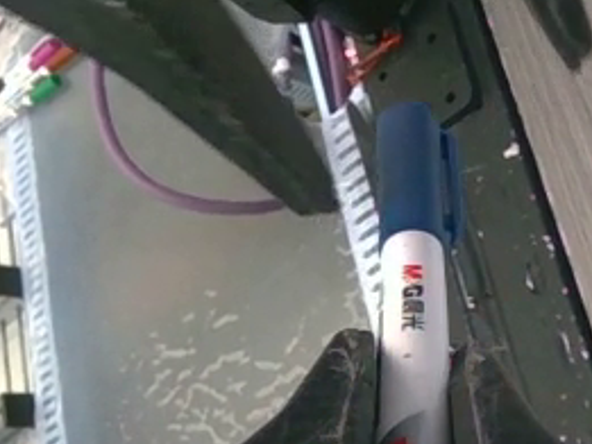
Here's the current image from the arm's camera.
Tell me the distance from the camera to the point at (325, 291). Measure in millimeters. Answer: 591 mm
How far away does the point at (570, 189) sit from the point where this was shot? Measure in millimeters. Answer: 473 mm
Which is the far one, the point at (107, 127) or the point at (198, 395)? Answer: The point at (107, 127)
Is the point at (370, 354) further back in the scene than the point at (100, 343)? Answer: No
Guess how far the point at (284, 229) is from the lens. Measure in millimeters. Answer: 630 mm
how far apart the point at (325, 291) and the point at (100, 343)
Measure in millimeters. Answer: 255 mm
So how far is the point at (284, 229) from the point at (107, 127)? Measure in millimeters. Answer: 245 mm
